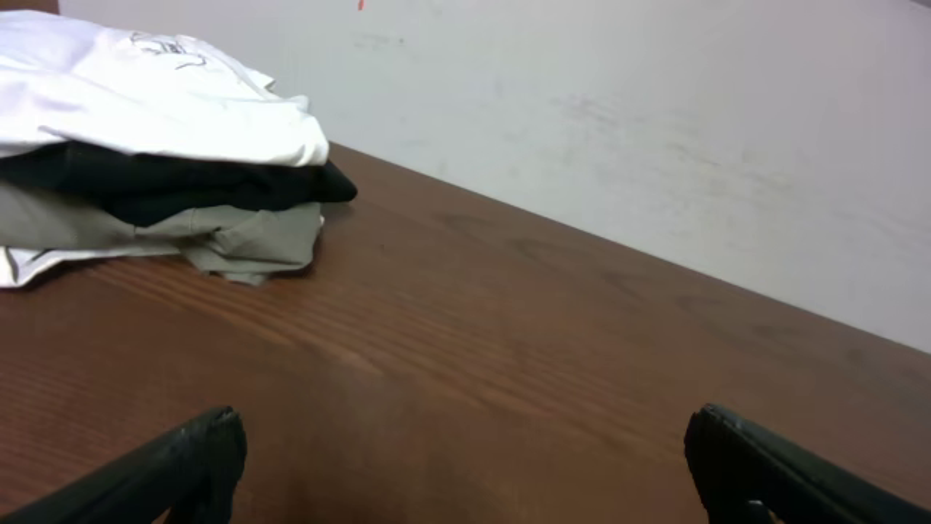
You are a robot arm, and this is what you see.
The gripper's remaining advance to be level with the white cloth seen at <131, 92> is 10 in.
For the fingers to line up with the white cloth seen at <131, 92>, the hand should shift 9 in left.
